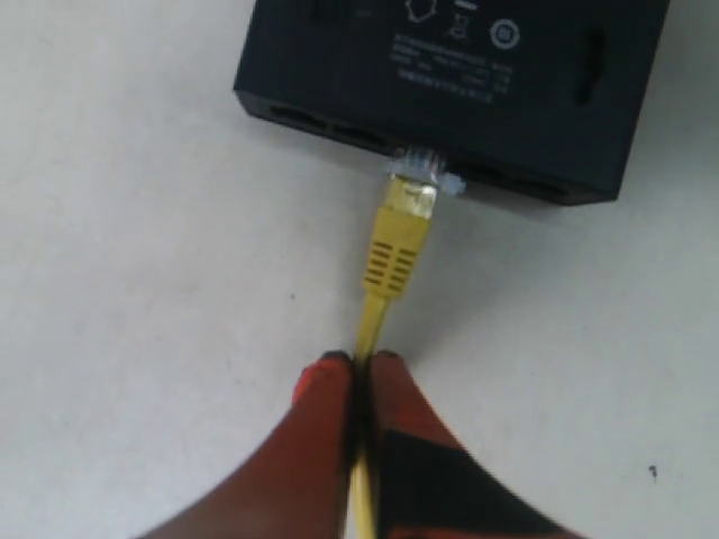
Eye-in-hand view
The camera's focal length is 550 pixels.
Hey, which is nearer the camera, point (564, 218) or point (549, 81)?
point (549, 81)
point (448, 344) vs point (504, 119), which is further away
point (448, 344)
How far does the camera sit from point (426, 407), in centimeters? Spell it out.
nine centimetres
